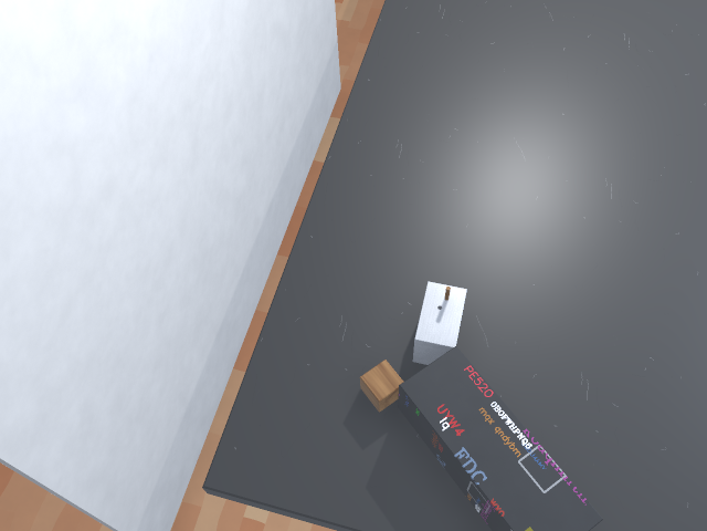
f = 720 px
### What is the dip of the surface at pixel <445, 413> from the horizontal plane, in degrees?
0

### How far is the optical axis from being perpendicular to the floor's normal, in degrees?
59

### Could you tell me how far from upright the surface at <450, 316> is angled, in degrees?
90

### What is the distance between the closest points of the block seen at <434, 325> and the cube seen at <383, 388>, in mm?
32

